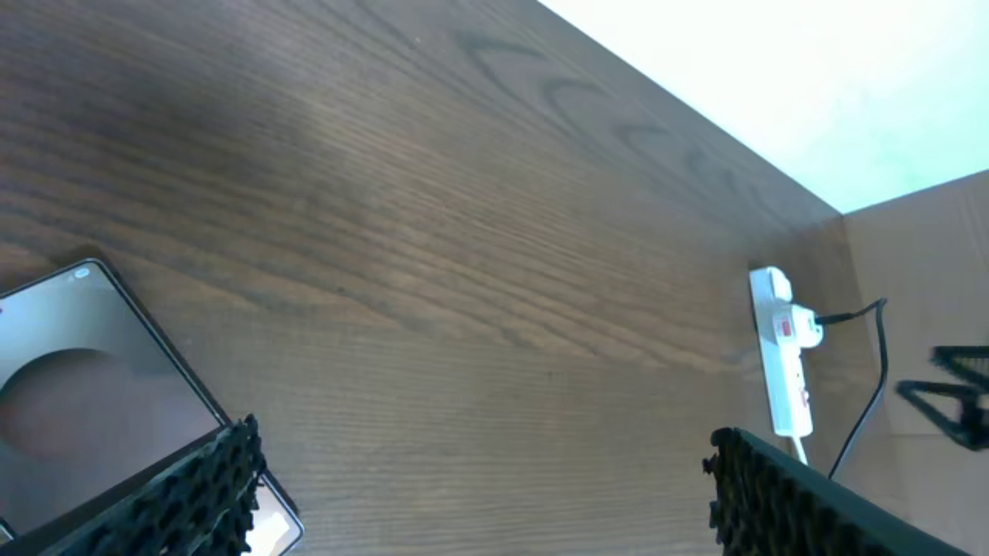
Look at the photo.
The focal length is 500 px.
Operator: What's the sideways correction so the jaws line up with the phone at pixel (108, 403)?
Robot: 16.3 cm left.
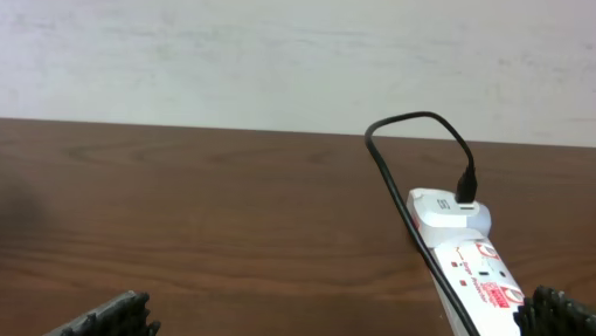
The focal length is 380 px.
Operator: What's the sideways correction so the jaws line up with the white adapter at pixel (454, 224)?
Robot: 11.4 cm right.
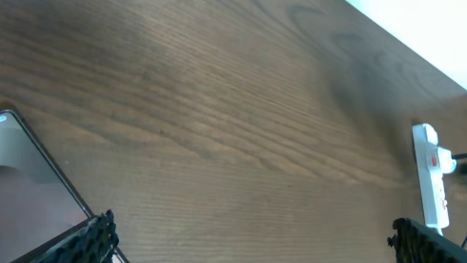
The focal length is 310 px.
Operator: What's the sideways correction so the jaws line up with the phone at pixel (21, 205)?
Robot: 16.3 cm left.
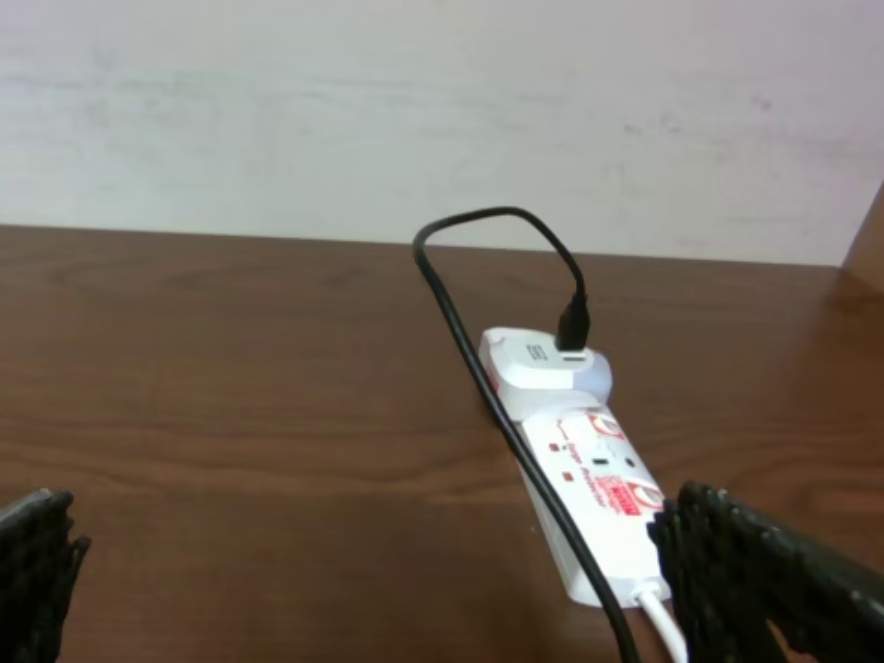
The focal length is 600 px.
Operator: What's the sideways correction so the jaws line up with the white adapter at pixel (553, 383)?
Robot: 11.4 cm right.
